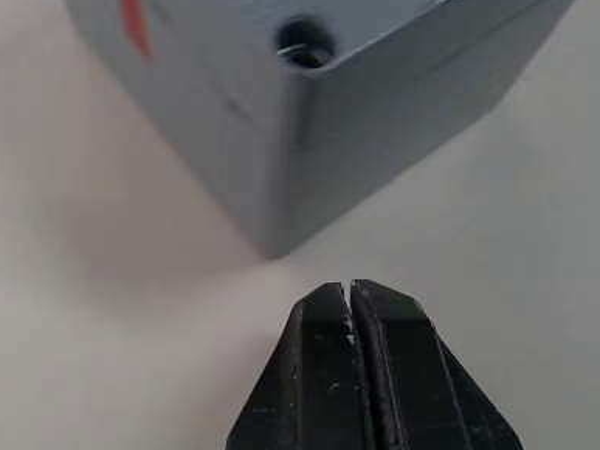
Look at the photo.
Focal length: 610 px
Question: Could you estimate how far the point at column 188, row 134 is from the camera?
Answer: 10.9 centimeters.

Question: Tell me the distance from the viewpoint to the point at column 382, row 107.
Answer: 9.0 centimeters.

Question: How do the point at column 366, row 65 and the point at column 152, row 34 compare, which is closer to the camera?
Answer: The point at column 366, row 65.

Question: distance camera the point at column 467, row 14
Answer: 8.5 centimeters.

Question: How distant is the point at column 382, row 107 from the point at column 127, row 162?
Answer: 5.7 centimeters.

